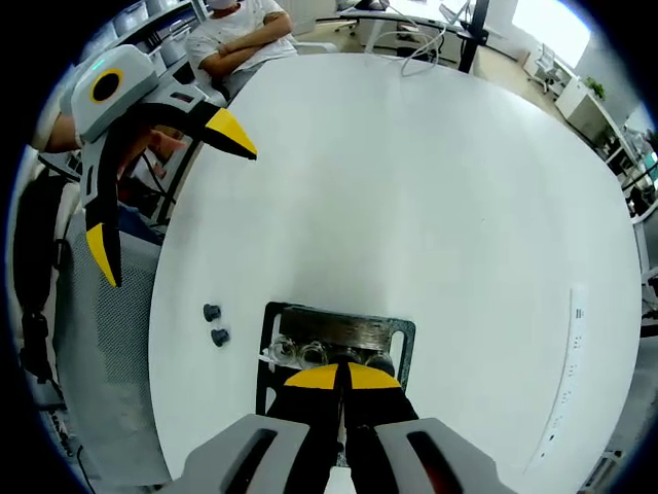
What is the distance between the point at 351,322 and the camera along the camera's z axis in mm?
149

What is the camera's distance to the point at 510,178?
211 mm

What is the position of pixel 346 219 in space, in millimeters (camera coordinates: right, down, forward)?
(8, -40, 211)

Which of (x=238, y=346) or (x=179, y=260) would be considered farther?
(x=179, y=260)

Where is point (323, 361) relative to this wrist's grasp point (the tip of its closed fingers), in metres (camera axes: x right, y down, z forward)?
(-0.014, 0.006, 0.011)

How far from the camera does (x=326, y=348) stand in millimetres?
140

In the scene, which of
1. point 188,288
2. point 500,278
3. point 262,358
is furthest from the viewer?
point 188,288

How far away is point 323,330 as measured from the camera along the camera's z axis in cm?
14.7

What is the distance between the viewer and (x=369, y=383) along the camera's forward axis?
8.5 centimetres

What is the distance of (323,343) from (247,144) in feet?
0.486

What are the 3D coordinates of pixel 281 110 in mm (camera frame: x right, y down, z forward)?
(-87, -227, 264)

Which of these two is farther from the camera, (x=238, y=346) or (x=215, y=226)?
(x=215, y=226)

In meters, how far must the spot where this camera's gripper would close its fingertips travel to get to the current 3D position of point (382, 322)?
0.040

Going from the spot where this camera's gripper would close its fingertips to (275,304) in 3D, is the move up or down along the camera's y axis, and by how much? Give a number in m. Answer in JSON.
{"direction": "up", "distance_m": 0.022}

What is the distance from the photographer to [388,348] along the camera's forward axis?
5.49 inches

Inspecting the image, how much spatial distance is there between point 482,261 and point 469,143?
0.555 ft

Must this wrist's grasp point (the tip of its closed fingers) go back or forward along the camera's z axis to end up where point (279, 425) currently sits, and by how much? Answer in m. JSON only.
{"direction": "back", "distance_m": 0.074}

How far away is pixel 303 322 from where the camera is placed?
14.9 cm

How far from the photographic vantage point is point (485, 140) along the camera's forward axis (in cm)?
22.9

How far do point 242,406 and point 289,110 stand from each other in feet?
1.258

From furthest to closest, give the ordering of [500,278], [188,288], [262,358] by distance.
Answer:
[188,288]
[500,278]
[262,358]

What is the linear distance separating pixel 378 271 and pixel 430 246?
0.057m

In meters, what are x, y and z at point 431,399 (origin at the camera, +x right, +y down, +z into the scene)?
(0.087, 0.131, 0.162)

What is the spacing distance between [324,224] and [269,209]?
0.063 metres

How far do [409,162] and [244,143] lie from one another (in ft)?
0.590

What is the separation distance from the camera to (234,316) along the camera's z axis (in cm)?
19.5
